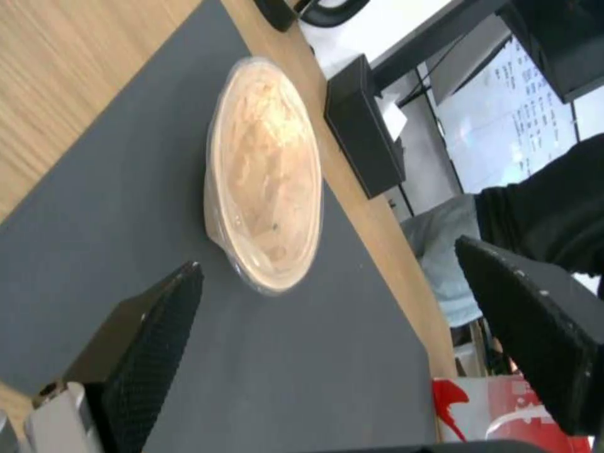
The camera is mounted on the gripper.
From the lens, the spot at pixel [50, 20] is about 23.6 cm away.
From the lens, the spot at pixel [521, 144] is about 270.1 cm away.
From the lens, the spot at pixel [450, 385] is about 75.0 cm away.
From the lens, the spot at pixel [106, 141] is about 24.6 cm away.
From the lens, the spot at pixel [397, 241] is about 91.0 cm away.
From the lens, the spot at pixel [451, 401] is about 71.9 cm away.
